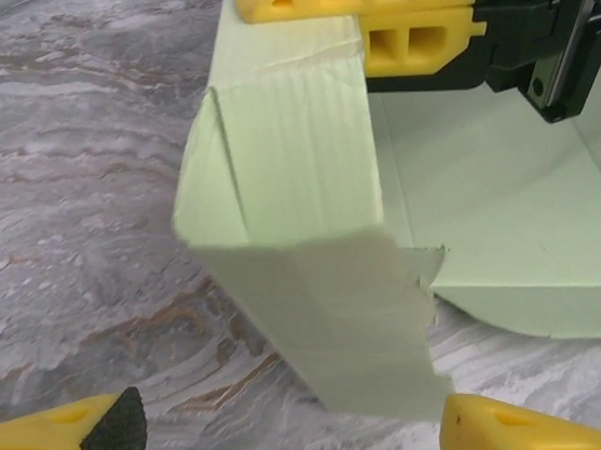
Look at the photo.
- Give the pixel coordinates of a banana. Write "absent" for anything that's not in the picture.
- absent
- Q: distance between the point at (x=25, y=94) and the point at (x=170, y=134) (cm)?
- roughly 9.1cm
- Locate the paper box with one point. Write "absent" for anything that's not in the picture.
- (x=294, y=206)
